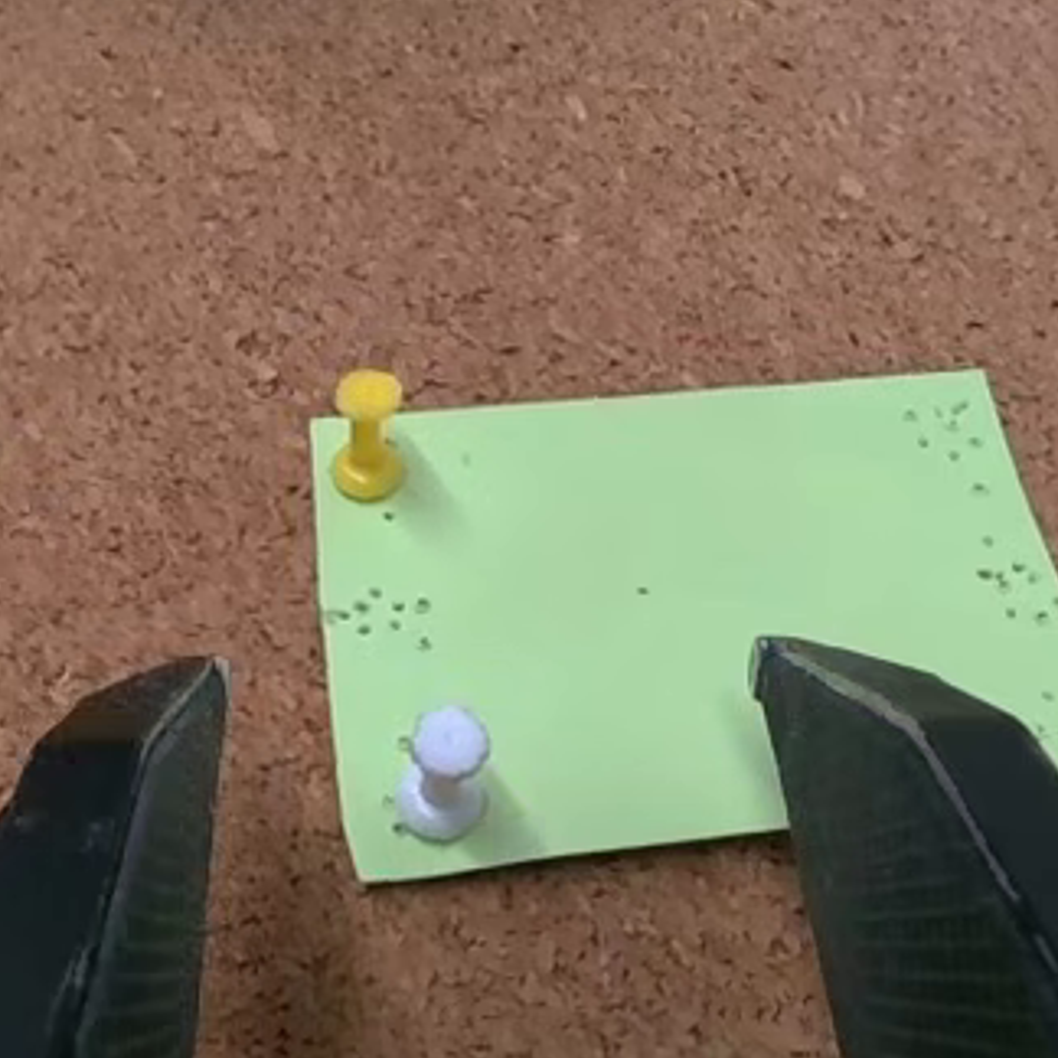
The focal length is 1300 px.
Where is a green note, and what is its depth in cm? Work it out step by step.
Location: (697, 599)
Opposite edges: (322, 633), (1050, 555)
Apparent size = √((1050 − 322)² + (633 − 555)²) = 732 px
Actual size ≈ 7.6 cm
Distance from the camera = focal length × actual size ÷ apparent size = 1300 × 7.6 ÷ 732 = 13.5 cm
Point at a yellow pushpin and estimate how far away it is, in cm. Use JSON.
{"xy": [367, 432], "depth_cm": 13.1}
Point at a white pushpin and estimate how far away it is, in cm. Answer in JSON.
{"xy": [448, 769], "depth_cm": 10.6}
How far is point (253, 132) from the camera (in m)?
0.163
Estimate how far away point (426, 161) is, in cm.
16.1
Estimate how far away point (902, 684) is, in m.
0.099
